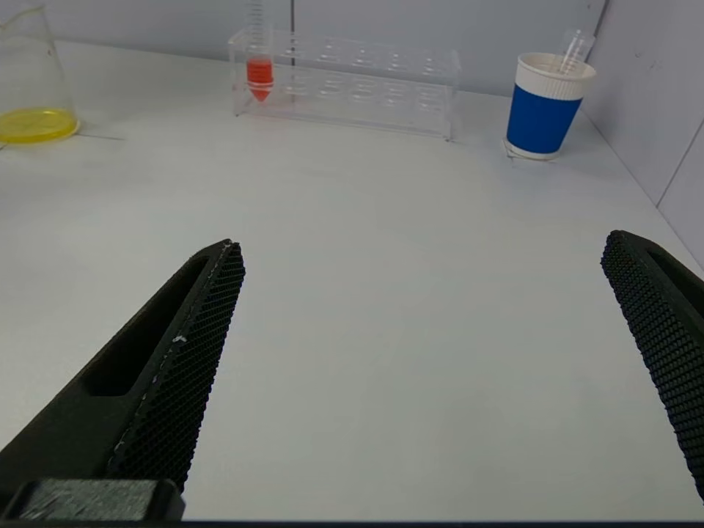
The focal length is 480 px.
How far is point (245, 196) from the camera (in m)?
0.389
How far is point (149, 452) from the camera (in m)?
0.074
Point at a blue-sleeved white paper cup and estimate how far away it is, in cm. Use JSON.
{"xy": [547, 92], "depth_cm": 45.4}
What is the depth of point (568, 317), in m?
0.318
